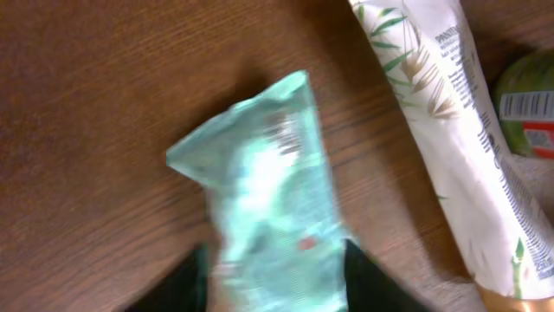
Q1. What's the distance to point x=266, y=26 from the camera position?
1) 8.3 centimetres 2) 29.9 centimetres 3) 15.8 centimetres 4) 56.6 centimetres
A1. 3

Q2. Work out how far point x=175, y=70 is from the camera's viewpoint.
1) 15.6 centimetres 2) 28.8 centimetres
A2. 1

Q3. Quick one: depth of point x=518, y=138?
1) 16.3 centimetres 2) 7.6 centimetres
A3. 1

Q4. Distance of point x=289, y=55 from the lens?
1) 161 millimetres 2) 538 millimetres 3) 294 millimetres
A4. 1

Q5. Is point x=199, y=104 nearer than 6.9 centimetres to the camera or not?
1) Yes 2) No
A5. 2

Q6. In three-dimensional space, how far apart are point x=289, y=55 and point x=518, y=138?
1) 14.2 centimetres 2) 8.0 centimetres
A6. 1

